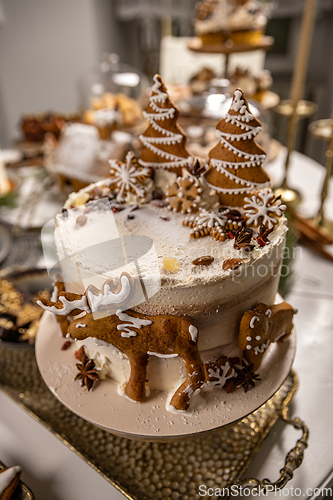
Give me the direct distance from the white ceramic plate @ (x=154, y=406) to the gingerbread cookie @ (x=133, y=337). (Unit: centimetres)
Straight line: 8.1 cm.
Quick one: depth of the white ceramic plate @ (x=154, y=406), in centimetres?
54.8 cm or so.
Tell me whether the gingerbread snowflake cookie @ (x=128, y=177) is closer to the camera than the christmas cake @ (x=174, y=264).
no
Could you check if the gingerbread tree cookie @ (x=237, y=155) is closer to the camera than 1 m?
yes
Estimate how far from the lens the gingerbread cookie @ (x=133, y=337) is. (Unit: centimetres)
About 50.6 cm from the camera.
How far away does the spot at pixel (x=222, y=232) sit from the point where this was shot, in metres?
Approximately 0.540 m.
